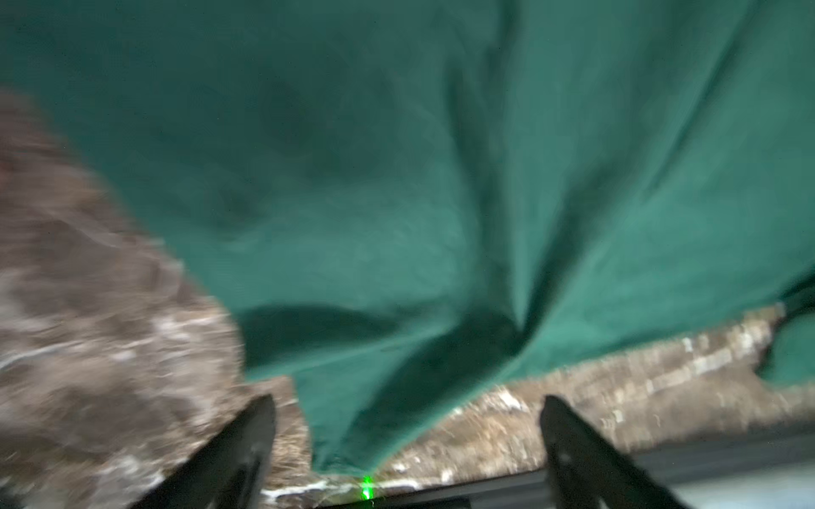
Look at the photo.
The cloth @ (462, 195) left of the gripper? Return JSON.
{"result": false}
For pointing straight at the cloth @ (462, 195), is the needed shift up or down in the camera frame? Return JSON.
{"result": "up"}
Approach-axis distance from fingertips to the cloth @ (462, 195), please. (Unit: meters) Return JSON.
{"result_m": 0.082}
